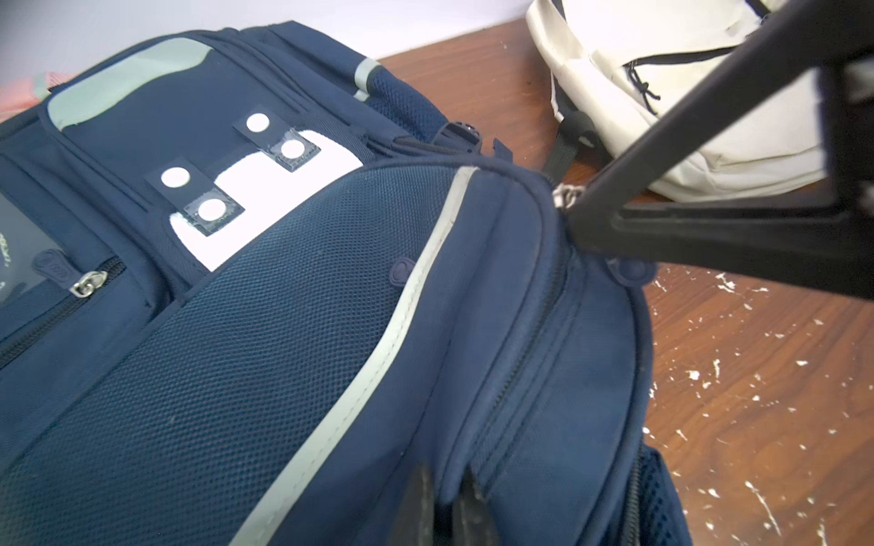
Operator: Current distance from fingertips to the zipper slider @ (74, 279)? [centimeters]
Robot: Approximately 19.7 cm
